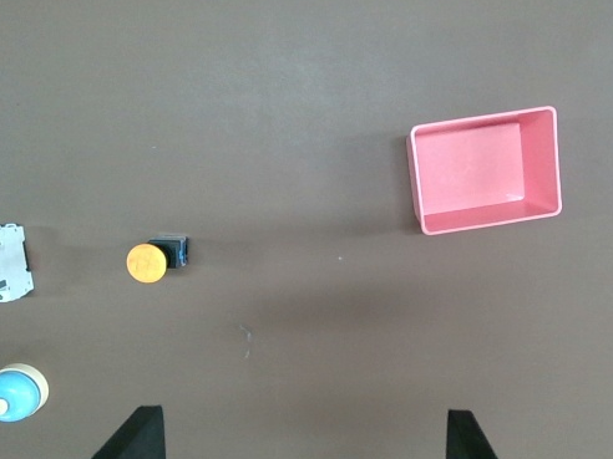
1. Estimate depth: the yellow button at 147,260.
0.481 meters, roughly.
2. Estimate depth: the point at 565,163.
0.530 meters, roughly.
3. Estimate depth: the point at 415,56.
0.517 meters, roughly.
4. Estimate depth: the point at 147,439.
0.139 meters, roughly.
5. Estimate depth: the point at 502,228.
0.546 meters, roughly.
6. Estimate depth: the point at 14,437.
0.604 meters, roughly.
